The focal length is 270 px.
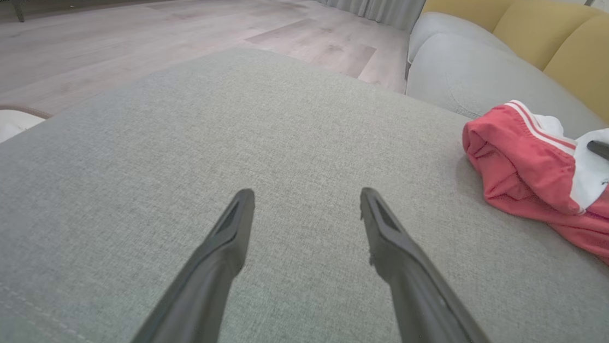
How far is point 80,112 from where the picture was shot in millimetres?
249

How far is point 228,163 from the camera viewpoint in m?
0.220

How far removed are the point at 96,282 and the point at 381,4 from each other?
3839 millimetres

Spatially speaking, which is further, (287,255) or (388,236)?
(287,255)

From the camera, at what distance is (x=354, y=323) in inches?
5.99

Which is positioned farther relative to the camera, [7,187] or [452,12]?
[452,12]

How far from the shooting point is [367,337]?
149 mm

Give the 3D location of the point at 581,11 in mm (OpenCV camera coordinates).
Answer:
(1368, -789, 1225)

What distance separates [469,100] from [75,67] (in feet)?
4.317

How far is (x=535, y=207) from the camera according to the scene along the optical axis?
228 mm

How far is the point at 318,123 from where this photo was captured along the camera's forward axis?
288 millimetres

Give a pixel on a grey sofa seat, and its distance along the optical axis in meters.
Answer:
(464, 70), 0.768 meters

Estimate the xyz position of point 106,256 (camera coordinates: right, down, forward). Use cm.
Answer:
(-11.8, 5.0, 15.5)

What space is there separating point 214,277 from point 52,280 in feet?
0.472

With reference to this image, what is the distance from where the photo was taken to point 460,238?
0.672 feet

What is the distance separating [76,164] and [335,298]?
0.211 metres

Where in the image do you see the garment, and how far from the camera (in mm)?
(524,169), 217 mm

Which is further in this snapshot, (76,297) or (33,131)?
(33,131)

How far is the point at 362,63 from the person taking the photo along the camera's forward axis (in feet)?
5.900
